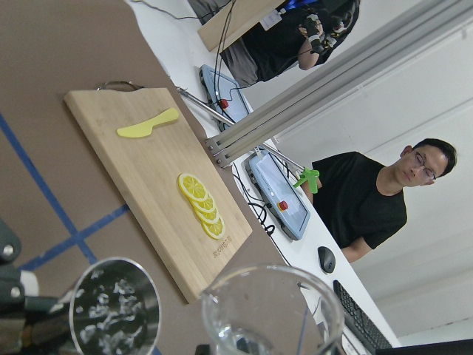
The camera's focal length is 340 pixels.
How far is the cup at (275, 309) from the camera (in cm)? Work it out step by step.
Actual size ≈ 5.2 cm
Edge pixels: (202, 309), (341, 309)
Size in pixels = 341 - 202 = 139 px
Distance = focal length · actual size / size in pixels = 340 · 5.2 / 139 = 12.7 cm
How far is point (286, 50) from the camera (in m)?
1.567
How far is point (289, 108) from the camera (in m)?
0.629
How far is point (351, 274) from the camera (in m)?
1.194
